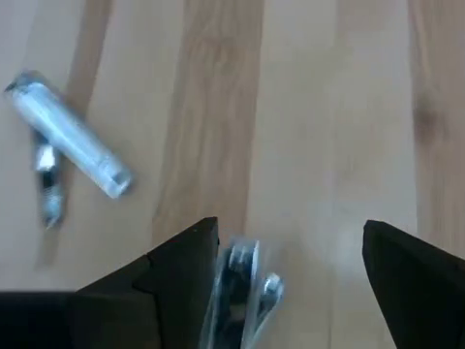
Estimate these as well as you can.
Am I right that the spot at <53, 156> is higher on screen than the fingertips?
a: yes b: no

a

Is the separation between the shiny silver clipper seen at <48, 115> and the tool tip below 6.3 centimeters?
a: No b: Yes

a

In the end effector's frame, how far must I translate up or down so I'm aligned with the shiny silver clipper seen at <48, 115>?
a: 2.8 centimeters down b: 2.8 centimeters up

b

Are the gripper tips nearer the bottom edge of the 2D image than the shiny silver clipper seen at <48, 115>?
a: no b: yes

b

